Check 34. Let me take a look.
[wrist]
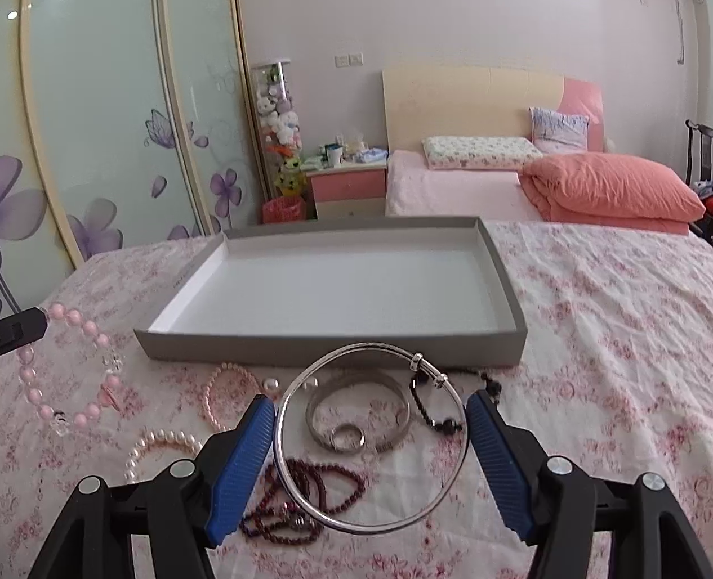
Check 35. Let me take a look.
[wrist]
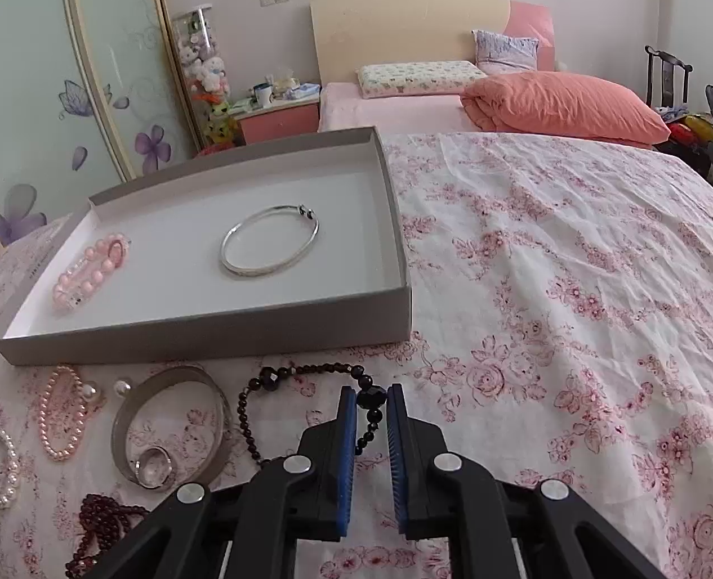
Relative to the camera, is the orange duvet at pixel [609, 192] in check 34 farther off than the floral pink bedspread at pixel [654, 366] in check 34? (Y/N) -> Y
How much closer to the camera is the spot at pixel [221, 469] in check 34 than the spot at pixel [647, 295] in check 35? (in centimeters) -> 9.0
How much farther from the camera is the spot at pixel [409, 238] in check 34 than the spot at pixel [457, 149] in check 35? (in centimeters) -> 9.6
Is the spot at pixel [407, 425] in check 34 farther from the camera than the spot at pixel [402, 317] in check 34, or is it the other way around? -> spot at pixel [402, 317] in check 34
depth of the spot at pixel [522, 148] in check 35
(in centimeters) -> 31.3
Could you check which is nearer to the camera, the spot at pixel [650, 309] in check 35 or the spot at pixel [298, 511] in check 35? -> spot at pixel [298, 511] in check 35
